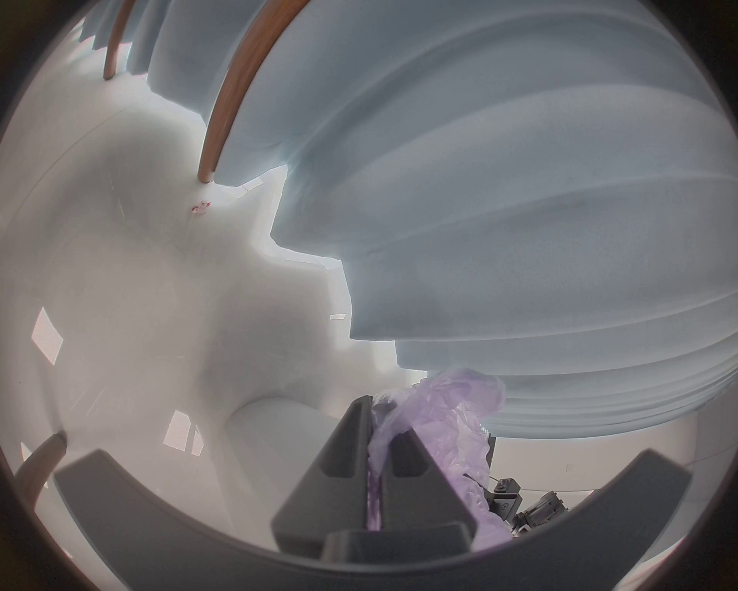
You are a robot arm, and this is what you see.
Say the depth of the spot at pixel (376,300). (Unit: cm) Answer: 33.3 cm
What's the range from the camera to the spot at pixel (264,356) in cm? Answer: 27.2 cm
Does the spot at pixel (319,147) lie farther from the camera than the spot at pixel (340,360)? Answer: no
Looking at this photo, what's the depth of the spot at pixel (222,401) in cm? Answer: 21.3 cm
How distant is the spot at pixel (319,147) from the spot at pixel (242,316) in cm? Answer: 26.9 cm
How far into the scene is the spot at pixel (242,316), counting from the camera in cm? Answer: 25.6 cm
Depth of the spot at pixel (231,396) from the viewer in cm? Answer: 22.4 cm
